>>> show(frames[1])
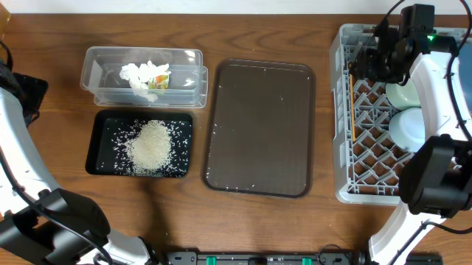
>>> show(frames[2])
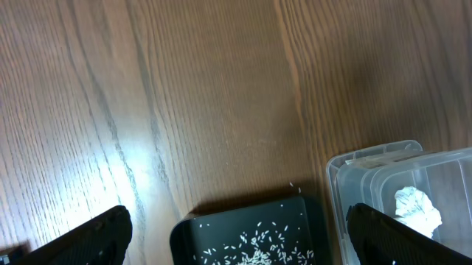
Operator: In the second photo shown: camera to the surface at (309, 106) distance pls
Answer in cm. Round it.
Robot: Roughly 33 cm.
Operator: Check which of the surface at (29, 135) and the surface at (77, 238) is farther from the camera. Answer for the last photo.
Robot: The surface at (29, 135) is farther.
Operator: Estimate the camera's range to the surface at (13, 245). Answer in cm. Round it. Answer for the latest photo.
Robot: Depth: 30 cm.
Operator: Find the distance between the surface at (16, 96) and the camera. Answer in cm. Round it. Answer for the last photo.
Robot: Approximately 30 cm.
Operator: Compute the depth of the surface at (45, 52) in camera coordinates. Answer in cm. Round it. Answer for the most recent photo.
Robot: Maybe 31 cm.
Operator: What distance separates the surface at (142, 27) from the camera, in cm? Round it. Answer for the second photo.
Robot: Roughly 31 cm.
